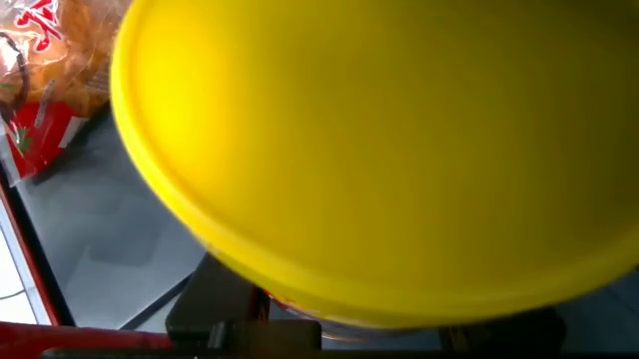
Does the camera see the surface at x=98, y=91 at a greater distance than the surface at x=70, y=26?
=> yes
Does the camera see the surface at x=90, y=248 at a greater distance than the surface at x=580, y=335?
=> yes
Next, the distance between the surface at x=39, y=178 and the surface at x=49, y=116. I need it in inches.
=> 2.1 inches
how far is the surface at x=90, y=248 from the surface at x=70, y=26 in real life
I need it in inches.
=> 6.6 inches
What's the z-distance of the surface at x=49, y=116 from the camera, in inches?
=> 10.8 inches
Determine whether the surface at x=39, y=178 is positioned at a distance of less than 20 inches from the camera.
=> yes
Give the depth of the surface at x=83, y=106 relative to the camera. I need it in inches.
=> 11.4 inches
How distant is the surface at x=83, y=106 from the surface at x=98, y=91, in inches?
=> 0.7 inches
